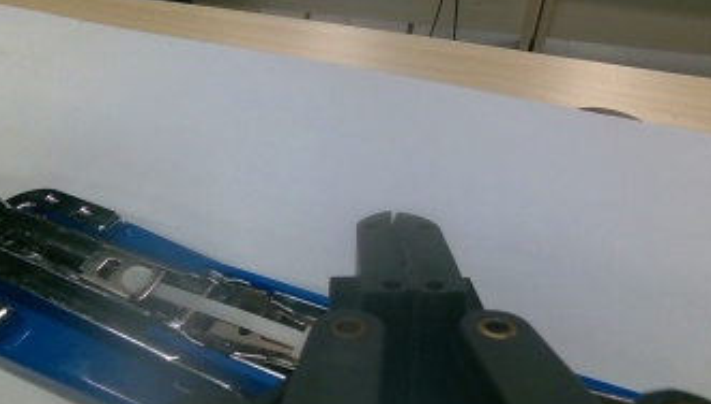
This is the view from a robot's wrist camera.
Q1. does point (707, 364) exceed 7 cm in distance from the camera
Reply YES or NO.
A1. YES

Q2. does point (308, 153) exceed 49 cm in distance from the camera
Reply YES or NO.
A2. NO

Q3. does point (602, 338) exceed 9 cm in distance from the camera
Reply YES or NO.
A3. YES

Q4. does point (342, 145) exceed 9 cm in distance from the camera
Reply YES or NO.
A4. YES

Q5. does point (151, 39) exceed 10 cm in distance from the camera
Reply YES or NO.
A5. YES

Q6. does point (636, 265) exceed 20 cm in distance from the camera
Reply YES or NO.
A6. NO

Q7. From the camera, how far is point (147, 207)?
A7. ~18.7 cm

